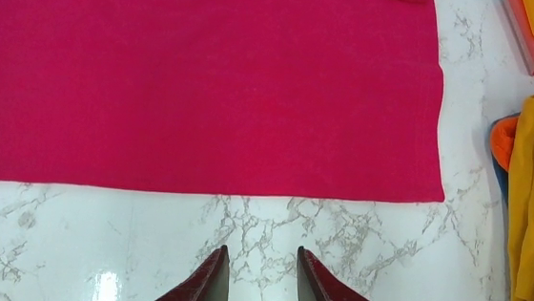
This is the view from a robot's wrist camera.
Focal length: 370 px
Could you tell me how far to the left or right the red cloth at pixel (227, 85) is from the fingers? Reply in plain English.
0.031 meters to the left, approximately.
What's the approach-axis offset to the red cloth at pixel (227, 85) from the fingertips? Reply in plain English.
Approx. 0.210 meters.
